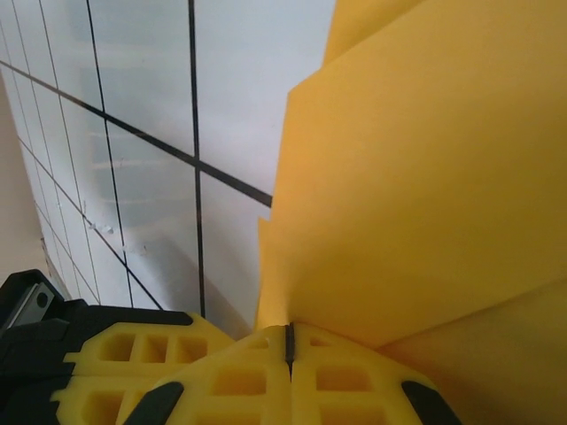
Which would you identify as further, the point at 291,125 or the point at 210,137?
the point at 210,137

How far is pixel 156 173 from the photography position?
158 millimetres

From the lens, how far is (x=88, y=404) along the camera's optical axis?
9.7cm

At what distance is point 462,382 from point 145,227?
0.536 feet

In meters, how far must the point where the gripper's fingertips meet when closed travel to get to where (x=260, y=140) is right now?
0.056

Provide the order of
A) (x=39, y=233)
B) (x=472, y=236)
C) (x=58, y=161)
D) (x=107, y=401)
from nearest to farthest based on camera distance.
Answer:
1. (x=472, y=236)
2. (x=107, y=401)
3. (x=58, y=161)
4. (x=39, y=233)

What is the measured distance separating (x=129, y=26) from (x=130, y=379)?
13.3cm

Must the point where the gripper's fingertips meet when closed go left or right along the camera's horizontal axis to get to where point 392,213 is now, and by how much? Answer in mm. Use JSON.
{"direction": "right", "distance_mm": 18}

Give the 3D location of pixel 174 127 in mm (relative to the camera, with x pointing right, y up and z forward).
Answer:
(-41, 34, 134)

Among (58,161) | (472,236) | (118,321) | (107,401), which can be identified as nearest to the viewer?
(472,236)

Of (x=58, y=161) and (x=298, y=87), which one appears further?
(x=58, y=161)

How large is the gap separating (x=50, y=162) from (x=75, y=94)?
0.169 m

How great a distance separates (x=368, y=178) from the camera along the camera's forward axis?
0.219 ft

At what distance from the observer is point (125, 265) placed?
0.237 metres

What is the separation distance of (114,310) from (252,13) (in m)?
0.107

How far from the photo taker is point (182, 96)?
0.123 metres

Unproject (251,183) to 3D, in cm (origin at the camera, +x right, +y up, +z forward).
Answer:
(-1.0, 1.0, 10.6)

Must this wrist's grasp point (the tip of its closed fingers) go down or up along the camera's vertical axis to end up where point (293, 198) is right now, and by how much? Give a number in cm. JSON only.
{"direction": "up", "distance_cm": 3.9}

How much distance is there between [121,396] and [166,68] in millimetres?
109

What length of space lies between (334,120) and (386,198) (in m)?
0.019

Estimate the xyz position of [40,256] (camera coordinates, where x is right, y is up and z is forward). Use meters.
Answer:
(-0.438, -0.072, 0.625)

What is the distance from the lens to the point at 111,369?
10.6cm

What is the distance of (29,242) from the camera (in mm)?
601

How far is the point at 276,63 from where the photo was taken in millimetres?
86

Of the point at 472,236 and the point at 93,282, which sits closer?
the point at 472,236

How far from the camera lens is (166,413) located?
0.182 feet

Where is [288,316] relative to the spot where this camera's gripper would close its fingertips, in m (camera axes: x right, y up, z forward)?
(-0.001, 0.008, 0.000)
